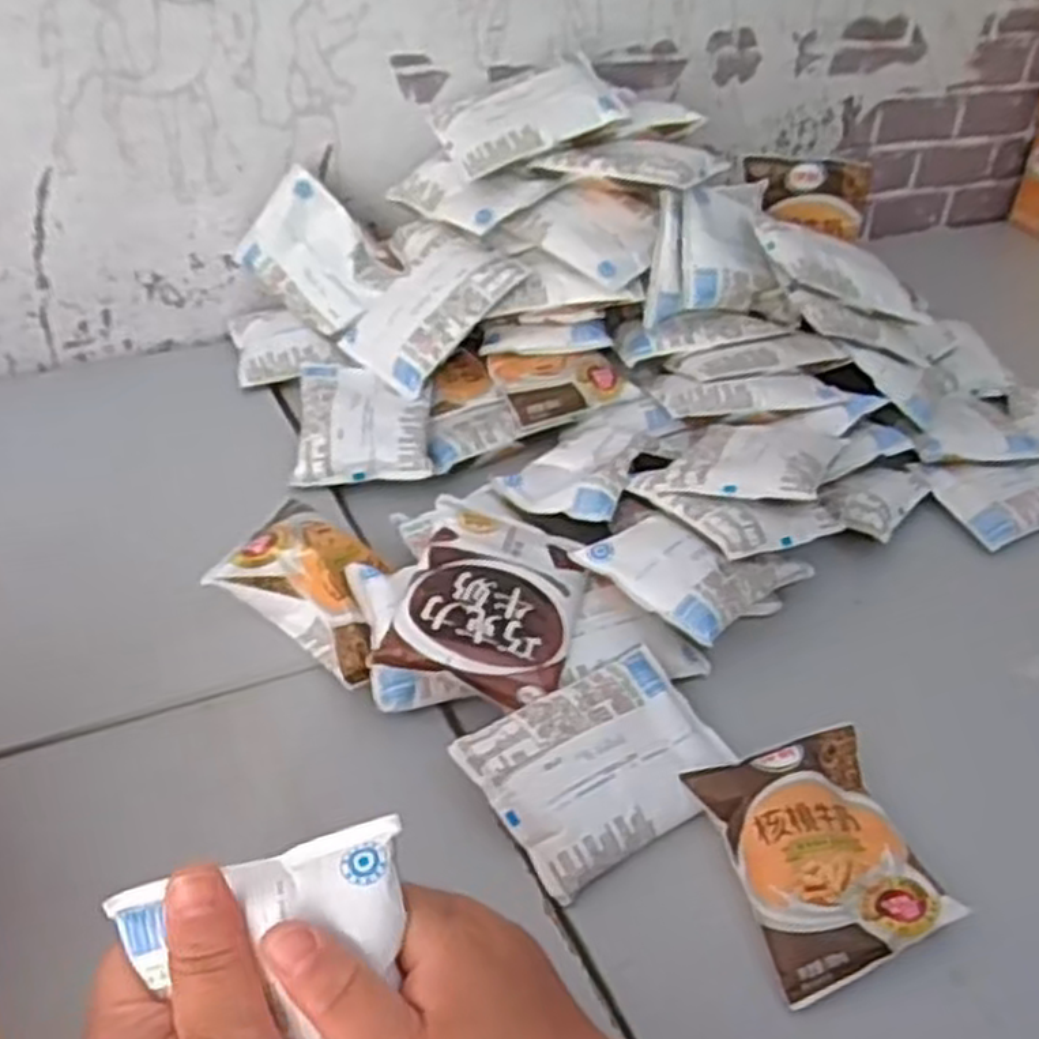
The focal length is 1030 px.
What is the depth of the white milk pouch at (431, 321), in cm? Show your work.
Endpoints: (480, 241), (381, 381)
Real size: about 12.5 cm
Apparent size = sqrt((480 - 381)^2 + (381 - 241)^2) = 171 px
Distance from the camera = focal length * real size / apparent size = 1030 * 12.5 / 171 = 75.3 cm
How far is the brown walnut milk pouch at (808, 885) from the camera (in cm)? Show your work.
Endpoints: (778, 747), (882, 965)
Real size: about 11.9 cm
Apparent size = sqrt((882 - 778)^2 + (965 - 747)^2) = 242 px
Distance from the camera = focal length * real size / apparent size = 1030 * 11.9 / 242 = 50.6 cm
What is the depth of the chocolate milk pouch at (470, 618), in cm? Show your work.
Endpoints: (355, 584), (586, 584)
Real size: about 12.9 cm
Apparent size = 586 - 355 = 231 px
Distance from the camera = focal length * real size / apparent size = 1030 * 12.9 / 231 = 57.5 cm
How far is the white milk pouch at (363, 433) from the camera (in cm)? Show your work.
Endpoints: (294, 468), (434, 468)
Real size: about 10.1 cm
Apparent size = 434 - 294 = 140 px
Distance from the camera = focal length * real size / apparent size = 1030 * 10.1 / 140 = 74.3 cm
